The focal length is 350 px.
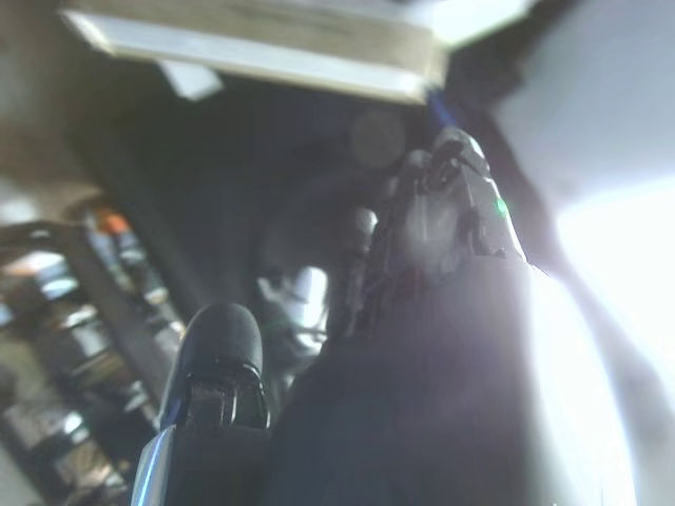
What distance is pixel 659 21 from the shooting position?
22.0 centimetres
